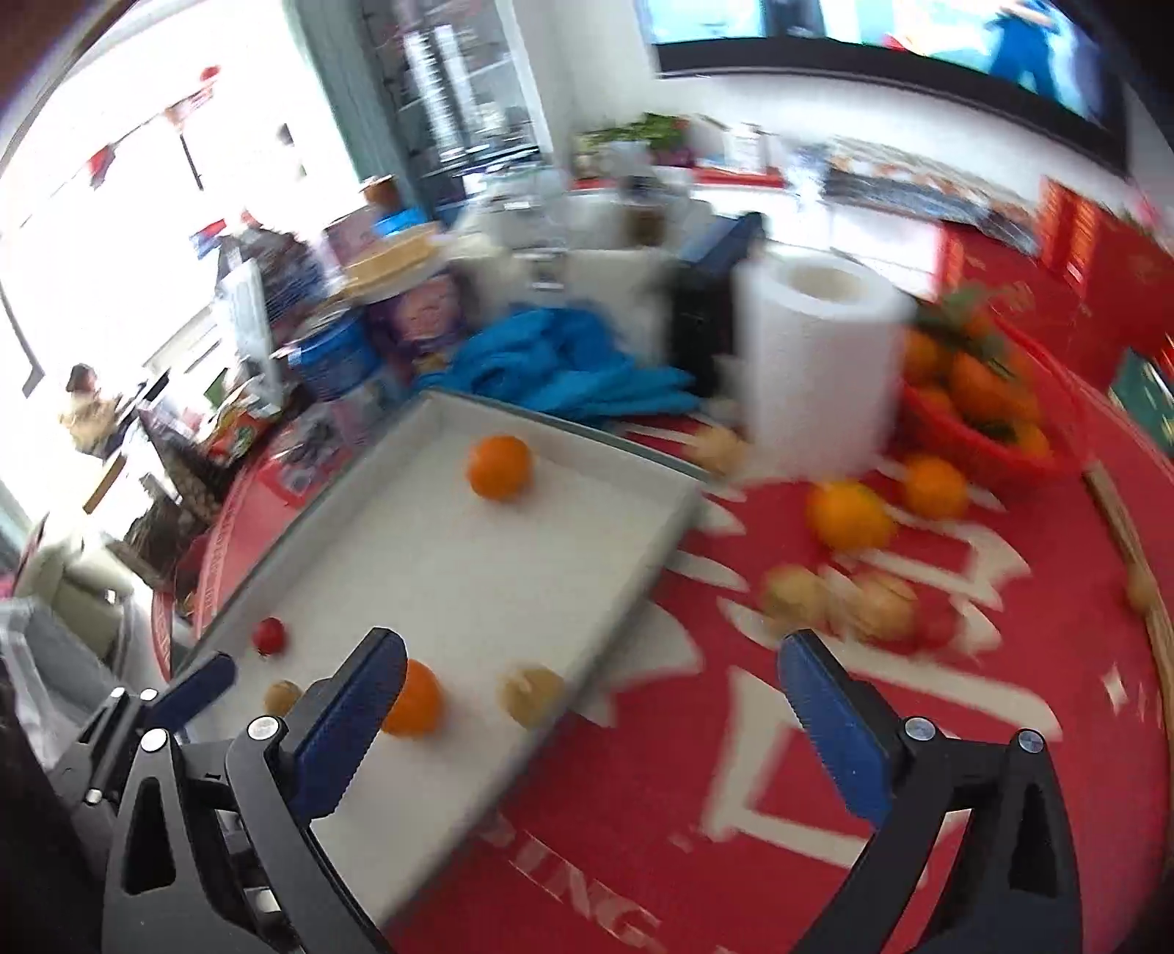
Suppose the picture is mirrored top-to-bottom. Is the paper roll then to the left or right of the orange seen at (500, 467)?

right

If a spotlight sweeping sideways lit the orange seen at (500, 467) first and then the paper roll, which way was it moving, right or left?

right

